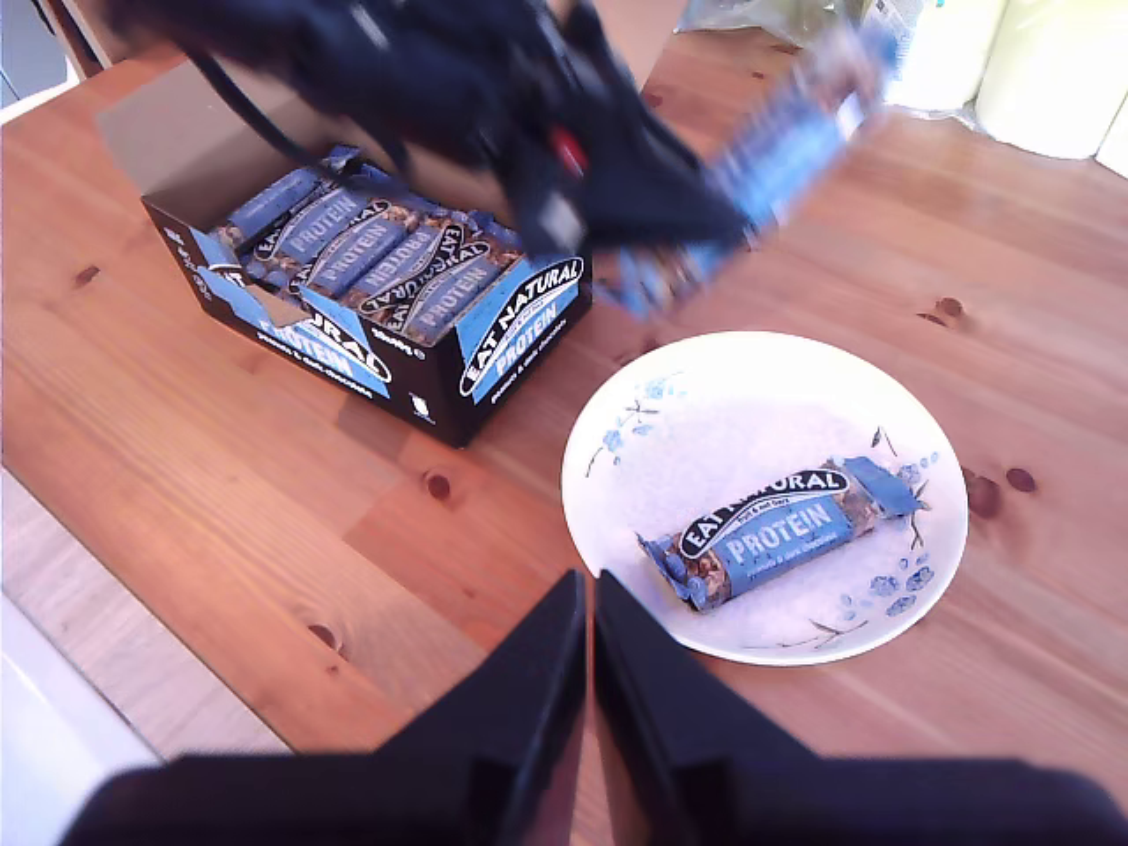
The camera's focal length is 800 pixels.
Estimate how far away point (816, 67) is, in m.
0.267
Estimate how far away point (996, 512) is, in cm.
41.4
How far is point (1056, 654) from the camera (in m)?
0.368
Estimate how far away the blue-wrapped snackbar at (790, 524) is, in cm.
41.6
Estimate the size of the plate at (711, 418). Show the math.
Actual size ≈ 19.1 cm
Edge pixels: (563, 497), (964, 497)
Size in pixels = 964 - 563 = 401 px
